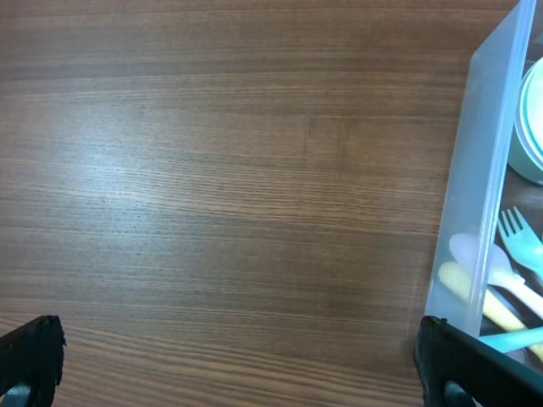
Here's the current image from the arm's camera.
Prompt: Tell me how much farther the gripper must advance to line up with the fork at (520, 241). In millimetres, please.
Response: I'd say 198 millimetres.

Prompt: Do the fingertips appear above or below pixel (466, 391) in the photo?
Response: In the photo, the fingertips are above pixel (466, 391).

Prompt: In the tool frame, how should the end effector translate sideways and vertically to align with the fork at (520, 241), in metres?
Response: Move 0.241 metres to the right and 0.095 metres down.

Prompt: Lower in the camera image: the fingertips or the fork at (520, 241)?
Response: The fingertips are lower in the camera image.

